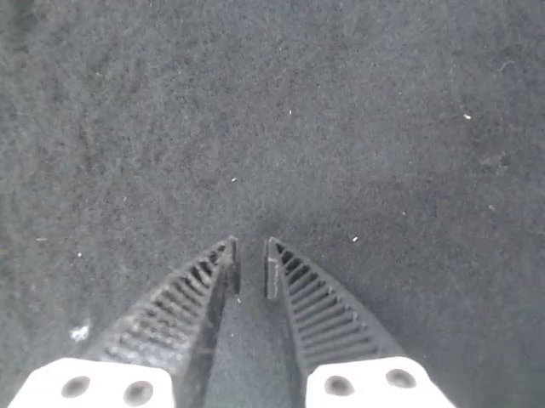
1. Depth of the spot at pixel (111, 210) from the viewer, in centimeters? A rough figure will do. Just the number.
16
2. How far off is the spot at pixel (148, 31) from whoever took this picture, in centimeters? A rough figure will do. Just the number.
16
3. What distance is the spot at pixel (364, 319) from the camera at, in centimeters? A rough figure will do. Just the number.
9
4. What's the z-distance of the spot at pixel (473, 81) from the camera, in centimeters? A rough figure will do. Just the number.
15
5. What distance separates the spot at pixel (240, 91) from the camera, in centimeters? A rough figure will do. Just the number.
15
